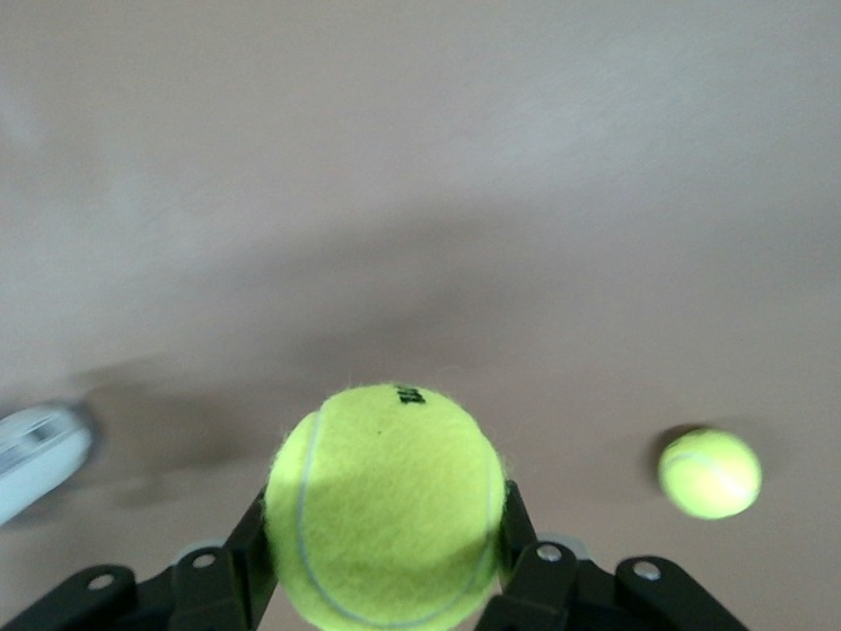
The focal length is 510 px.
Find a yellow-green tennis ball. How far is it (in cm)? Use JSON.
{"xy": [386, 485], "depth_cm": 12.1}
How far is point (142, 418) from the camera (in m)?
0.498
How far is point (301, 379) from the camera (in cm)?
46.5
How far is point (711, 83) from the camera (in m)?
0.360
